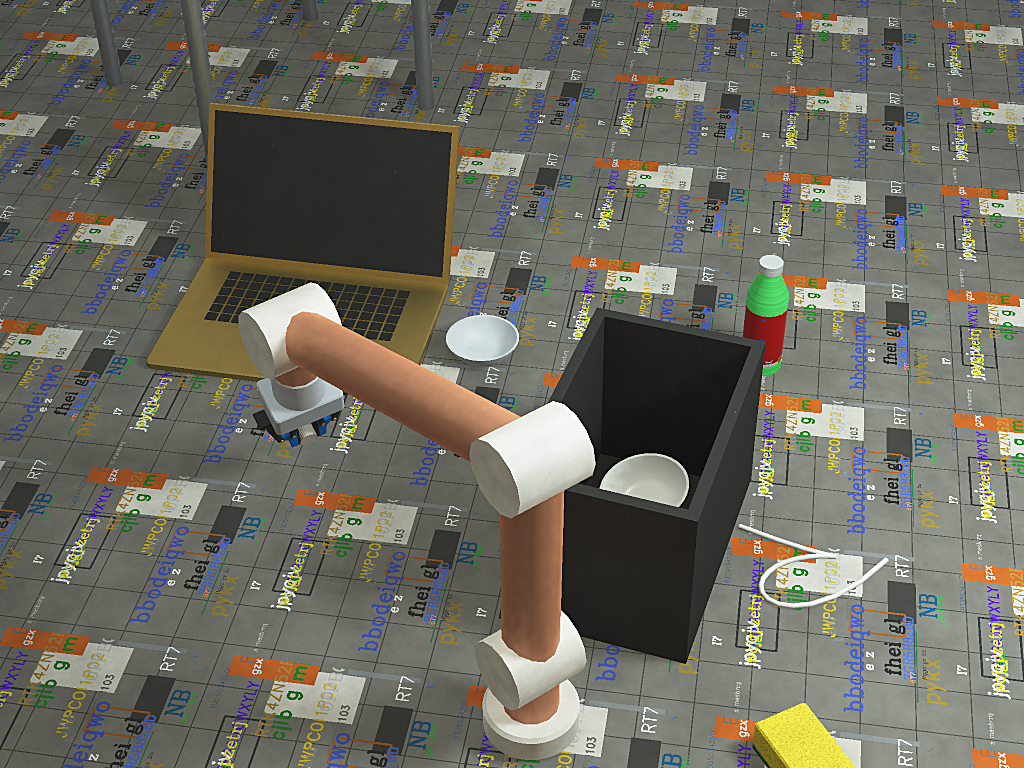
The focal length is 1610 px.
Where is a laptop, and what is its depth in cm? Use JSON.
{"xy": [319, 228], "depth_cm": 227.3}
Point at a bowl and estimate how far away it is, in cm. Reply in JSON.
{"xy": [482, 339], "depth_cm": 217.5}
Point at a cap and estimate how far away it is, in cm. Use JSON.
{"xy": [307, 434], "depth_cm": 190.6}
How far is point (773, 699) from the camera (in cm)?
171.3
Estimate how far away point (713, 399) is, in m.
1.884
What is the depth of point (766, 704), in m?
1.708
